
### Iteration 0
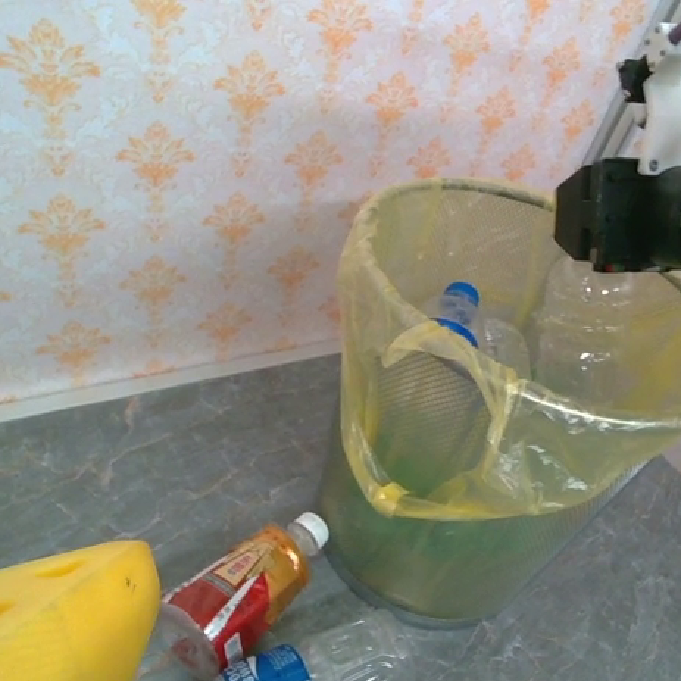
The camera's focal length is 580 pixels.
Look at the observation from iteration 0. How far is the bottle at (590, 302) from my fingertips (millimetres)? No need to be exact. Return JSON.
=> {"value_mm": 432}

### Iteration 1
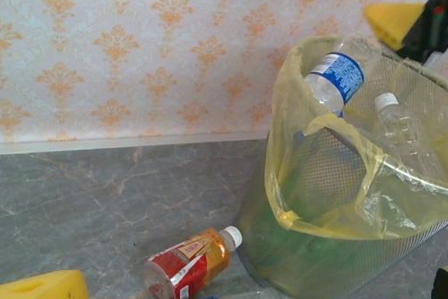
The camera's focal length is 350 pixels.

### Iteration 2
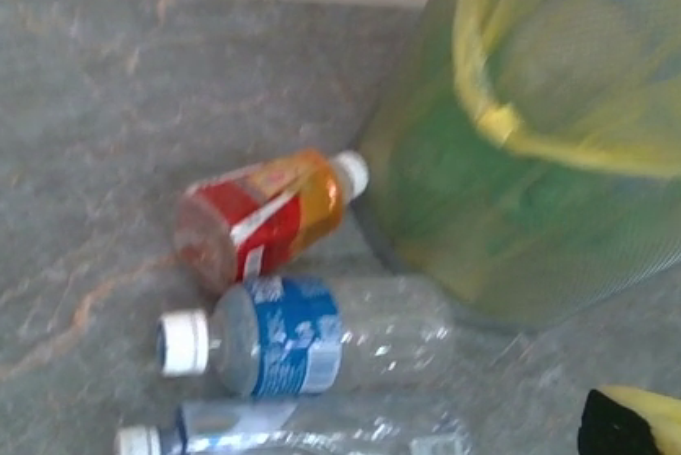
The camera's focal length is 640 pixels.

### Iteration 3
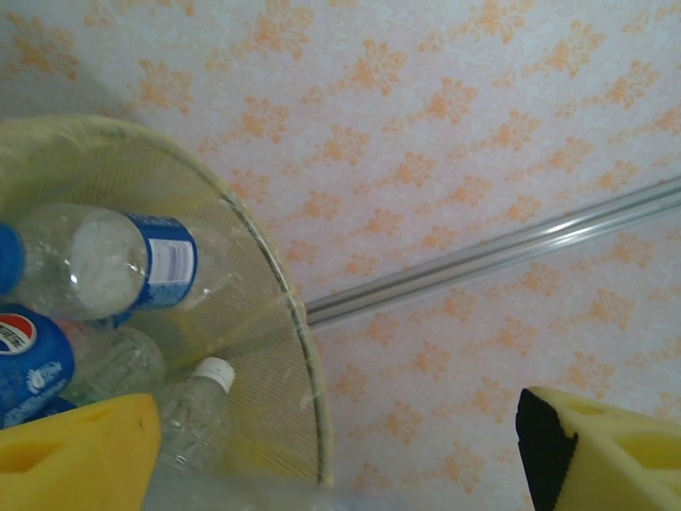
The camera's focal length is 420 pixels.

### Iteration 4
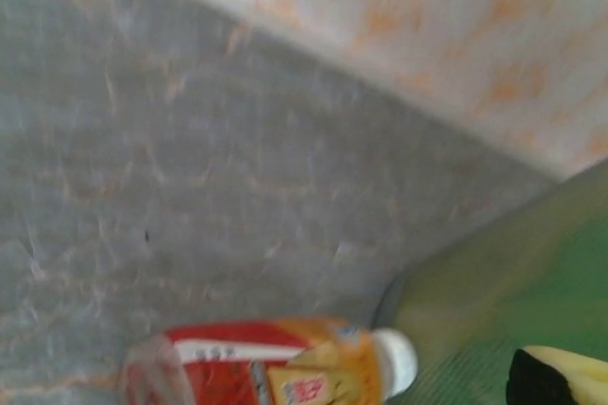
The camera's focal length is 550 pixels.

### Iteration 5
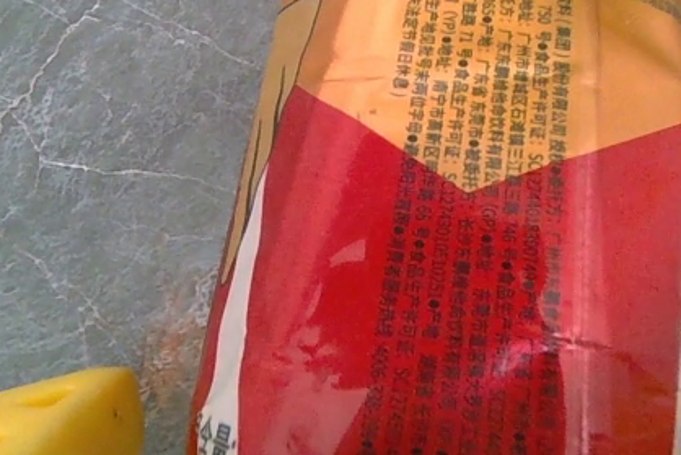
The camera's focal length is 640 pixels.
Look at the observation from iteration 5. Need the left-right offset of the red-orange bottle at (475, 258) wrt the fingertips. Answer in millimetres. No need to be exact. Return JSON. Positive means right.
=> {"right_mm": 10}
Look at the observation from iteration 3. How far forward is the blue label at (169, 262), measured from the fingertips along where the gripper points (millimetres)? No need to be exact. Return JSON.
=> {"value_mm": 138}
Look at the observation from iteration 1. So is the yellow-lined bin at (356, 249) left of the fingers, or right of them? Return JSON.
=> {"value": "right"}
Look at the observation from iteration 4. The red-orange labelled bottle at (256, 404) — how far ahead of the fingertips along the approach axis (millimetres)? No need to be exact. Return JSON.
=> {"value_mm": 68}
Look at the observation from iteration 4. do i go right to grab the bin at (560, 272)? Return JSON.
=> {"value": true}
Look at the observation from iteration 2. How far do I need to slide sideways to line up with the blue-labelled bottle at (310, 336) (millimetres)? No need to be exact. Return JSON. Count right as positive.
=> {"right_mm": 17}
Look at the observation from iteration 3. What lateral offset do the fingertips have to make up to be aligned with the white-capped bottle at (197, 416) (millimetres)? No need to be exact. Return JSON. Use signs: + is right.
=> {"right_mm": -99}
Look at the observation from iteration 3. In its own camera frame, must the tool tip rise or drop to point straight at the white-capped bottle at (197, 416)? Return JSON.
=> {"value": "down"}
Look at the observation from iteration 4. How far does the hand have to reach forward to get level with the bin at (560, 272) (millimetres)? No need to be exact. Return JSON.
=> {"value_mm": 115}
